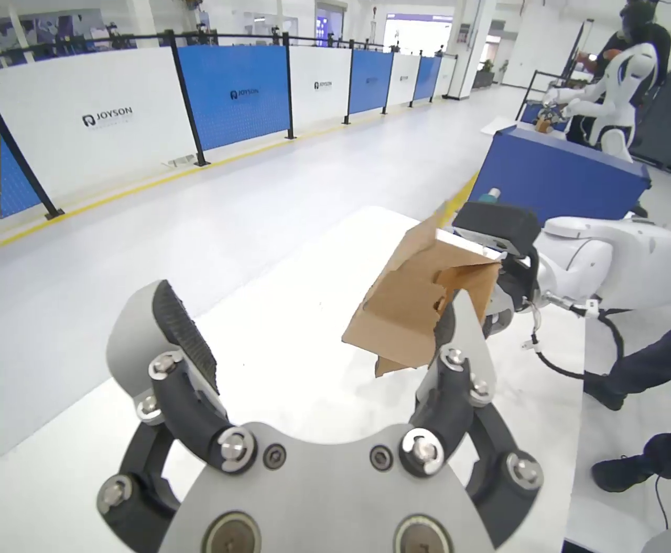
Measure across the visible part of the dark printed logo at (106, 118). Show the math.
Real span ≈ 36.3 cm
Endpoints: (83, 123), (132, 113)
Span in pixels = √((132 - 83)² + (123 - 113)²) = 50 px
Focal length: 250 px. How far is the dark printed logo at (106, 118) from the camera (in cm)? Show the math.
Distance = focal length · real span / span in pixels = 250 · 36.3 / 50 = 181.5 cm
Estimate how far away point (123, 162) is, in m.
2.08
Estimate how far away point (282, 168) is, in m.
2.65
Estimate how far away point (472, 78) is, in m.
5.38
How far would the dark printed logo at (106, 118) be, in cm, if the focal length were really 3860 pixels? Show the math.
Distance = focal length · real span / span in pixels = 3860 · 36.3 / 50 = 2802.4 cm
